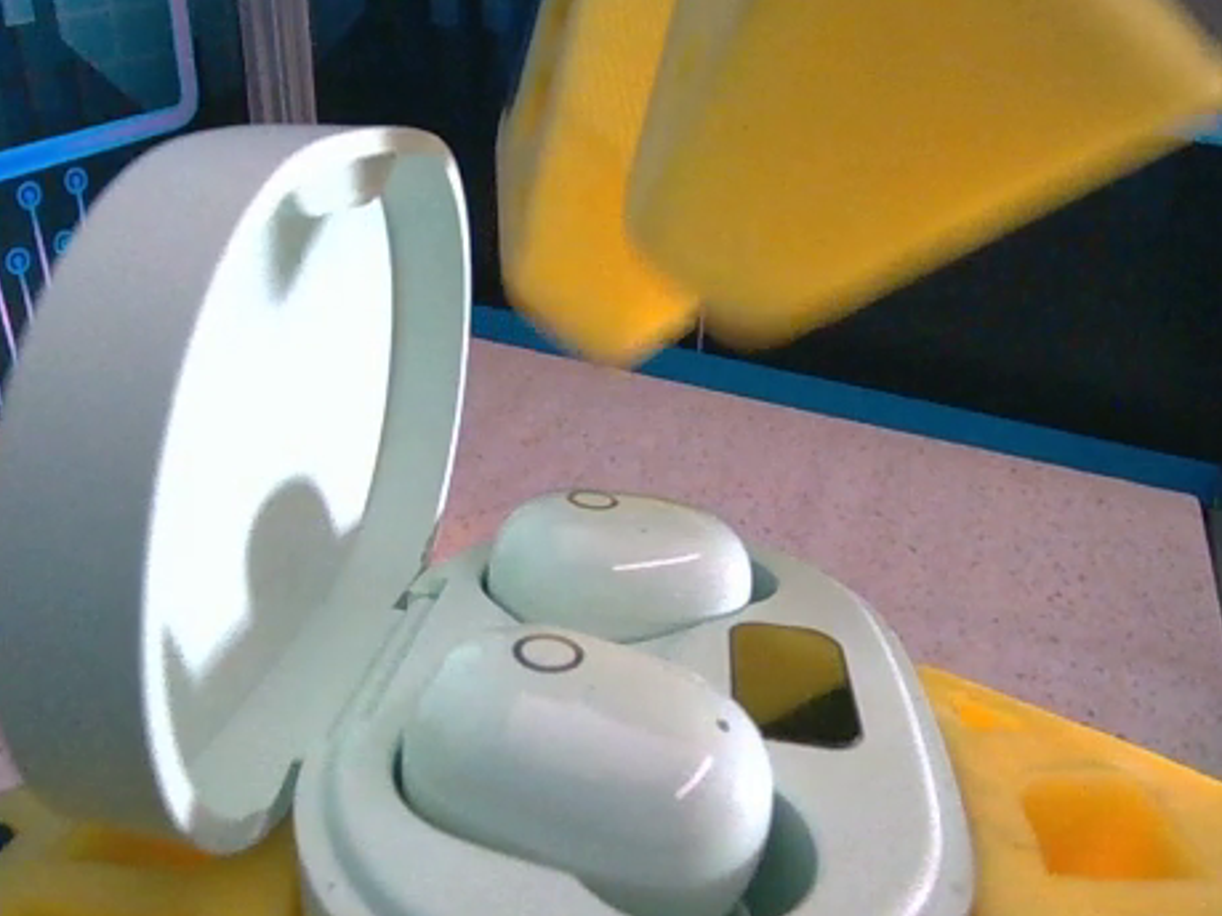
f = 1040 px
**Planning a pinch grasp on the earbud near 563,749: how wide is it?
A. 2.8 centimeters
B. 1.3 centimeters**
B

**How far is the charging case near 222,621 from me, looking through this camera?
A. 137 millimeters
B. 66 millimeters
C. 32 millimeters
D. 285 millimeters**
B

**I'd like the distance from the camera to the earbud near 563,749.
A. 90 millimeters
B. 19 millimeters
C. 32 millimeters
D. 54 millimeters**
D

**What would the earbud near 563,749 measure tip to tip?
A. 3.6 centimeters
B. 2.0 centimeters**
B

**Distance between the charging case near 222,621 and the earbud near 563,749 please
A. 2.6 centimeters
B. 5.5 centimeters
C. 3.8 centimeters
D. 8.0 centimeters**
A

